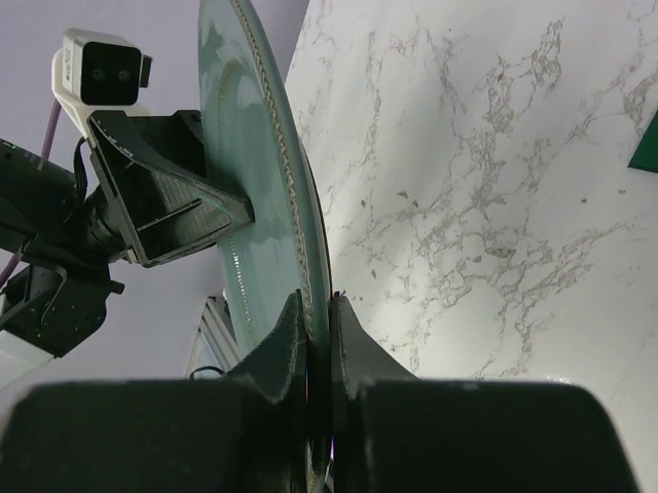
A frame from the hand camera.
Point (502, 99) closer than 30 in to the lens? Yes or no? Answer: yes
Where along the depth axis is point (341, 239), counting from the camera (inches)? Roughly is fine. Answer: Estimated at 20 in.
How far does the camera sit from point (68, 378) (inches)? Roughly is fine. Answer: I'd estimate 29 in.
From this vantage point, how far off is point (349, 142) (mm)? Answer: Looks like 507 mm.
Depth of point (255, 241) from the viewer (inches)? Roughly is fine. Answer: I'd say 9 in.
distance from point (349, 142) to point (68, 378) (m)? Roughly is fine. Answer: I get 0.66 m.
